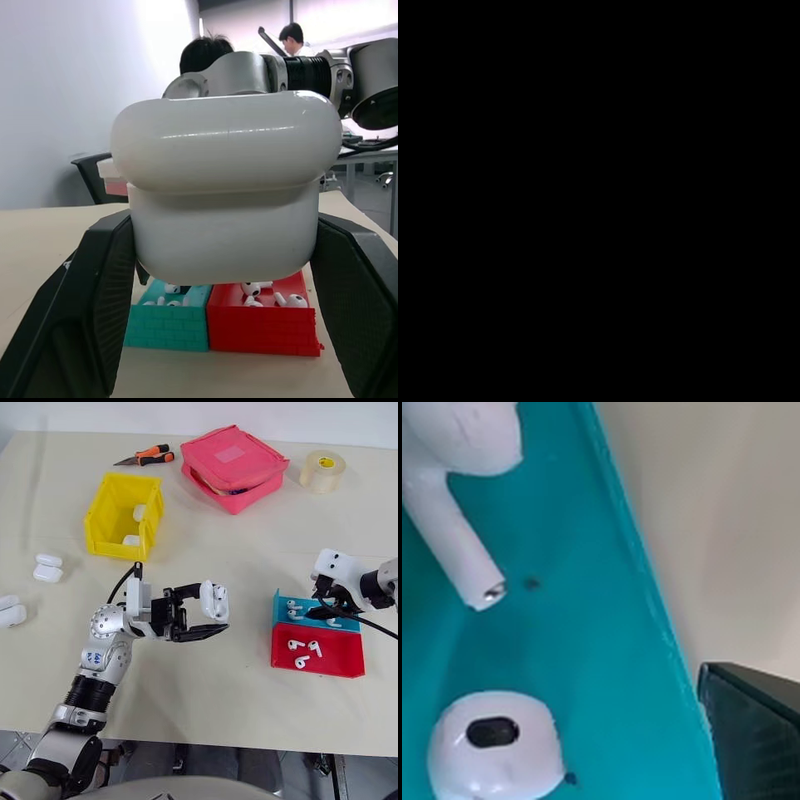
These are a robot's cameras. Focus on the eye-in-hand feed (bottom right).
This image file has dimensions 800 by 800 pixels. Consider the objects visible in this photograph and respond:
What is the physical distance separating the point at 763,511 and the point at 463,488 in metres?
0.048

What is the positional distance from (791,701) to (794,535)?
5.1 centimetres

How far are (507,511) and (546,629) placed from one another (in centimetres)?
1.9

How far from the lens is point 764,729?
0.087m

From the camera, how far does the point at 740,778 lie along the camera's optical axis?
10.1 cm

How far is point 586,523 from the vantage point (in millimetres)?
120

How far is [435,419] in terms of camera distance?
0.107 metres

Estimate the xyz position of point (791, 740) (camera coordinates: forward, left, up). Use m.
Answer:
(0.078, -0.018, -0.013)

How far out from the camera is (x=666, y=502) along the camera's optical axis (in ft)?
0.418

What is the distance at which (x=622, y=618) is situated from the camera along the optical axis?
0.120m

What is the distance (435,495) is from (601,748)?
45 mm

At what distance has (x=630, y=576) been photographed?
12.1 centimetres

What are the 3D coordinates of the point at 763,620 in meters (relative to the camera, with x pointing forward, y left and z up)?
(0.129, -0.025, -0.003)

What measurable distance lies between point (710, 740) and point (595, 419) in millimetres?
51

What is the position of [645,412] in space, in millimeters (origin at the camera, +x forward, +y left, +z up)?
(127, -7, 29)

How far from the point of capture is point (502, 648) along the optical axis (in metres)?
0.118

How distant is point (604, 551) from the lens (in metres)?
0.120

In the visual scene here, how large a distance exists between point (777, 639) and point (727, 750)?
0.092 feet
